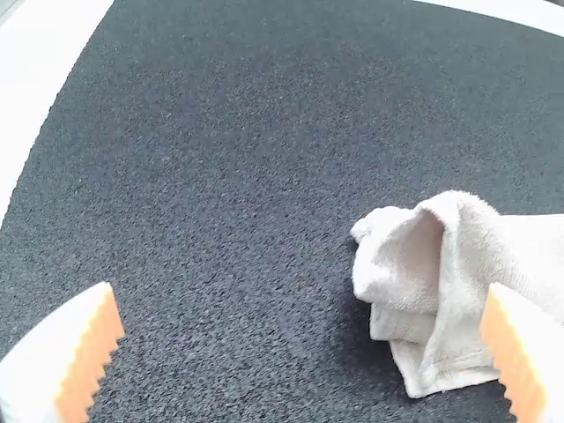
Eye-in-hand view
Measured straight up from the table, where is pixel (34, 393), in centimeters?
Relative to the table, the height of pixel (34, 393) is 17.6 centimetres.
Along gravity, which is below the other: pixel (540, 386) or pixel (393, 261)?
The one that's lower is pixel (393, 261).
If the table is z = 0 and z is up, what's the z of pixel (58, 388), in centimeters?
Measured up from the table, pixel (58, 388) is at 17.6 centimetres.
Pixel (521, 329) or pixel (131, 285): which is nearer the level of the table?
The one that's lower is pixel (131, 285).
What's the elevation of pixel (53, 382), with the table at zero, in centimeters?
Pixel (53, 382) is 17.5 centimetres above the table.
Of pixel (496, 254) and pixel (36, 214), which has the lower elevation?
The one that's lower is pixel (36, 214).
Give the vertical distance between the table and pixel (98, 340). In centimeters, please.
Pixel (98, 340) is 16.1 centimetres above the table.
